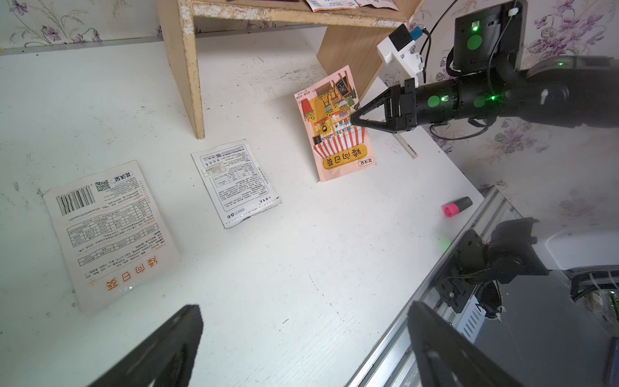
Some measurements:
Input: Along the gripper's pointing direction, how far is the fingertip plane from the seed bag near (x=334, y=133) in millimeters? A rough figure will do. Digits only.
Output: 337
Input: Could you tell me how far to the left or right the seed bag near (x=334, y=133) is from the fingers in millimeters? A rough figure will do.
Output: right: 53
